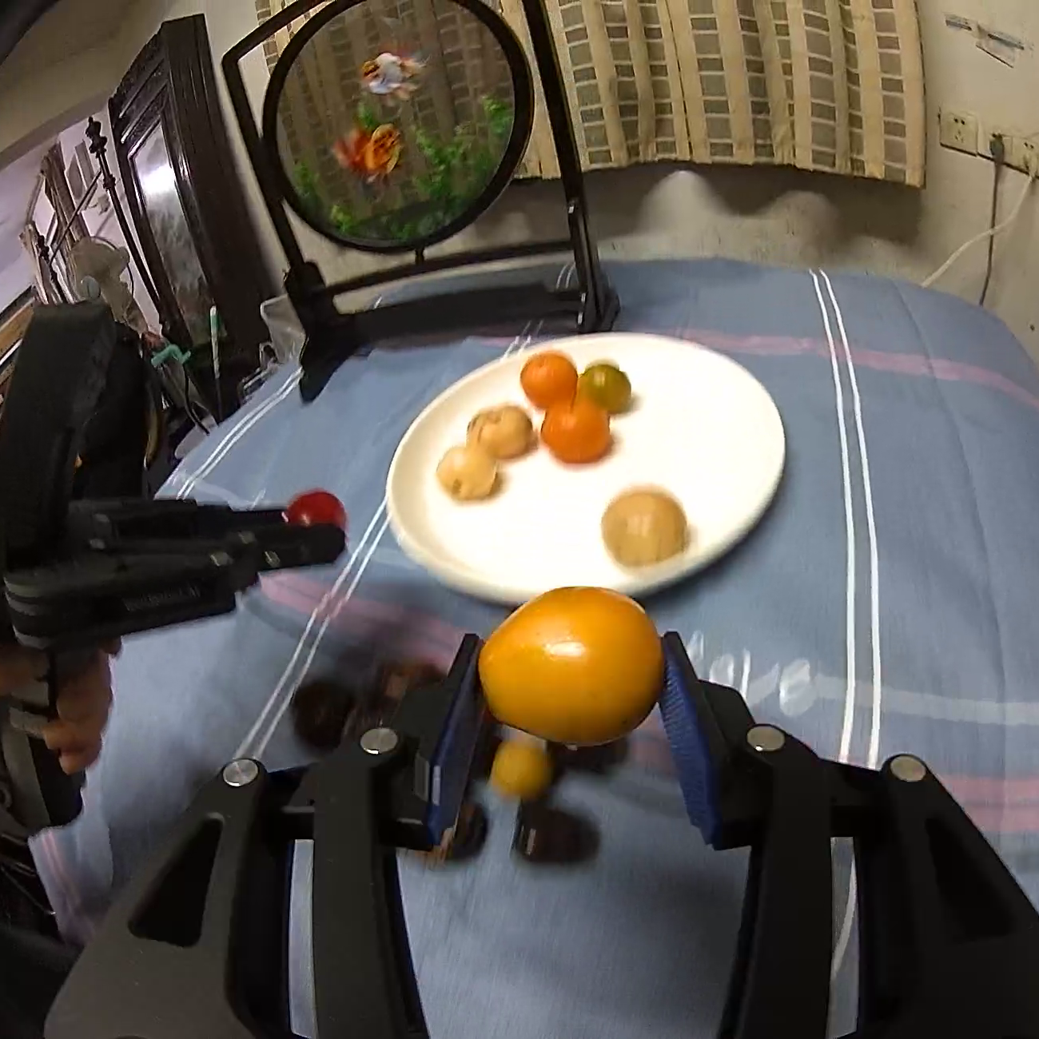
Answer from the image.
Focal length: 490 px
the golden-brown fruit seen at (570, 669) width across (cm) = 3.9
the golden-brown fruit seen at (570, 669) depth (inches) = 3.8
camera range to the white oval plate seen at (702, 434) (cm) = 31.8
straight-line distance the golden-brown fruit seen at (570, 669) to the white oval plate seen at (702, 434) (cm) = 25.4
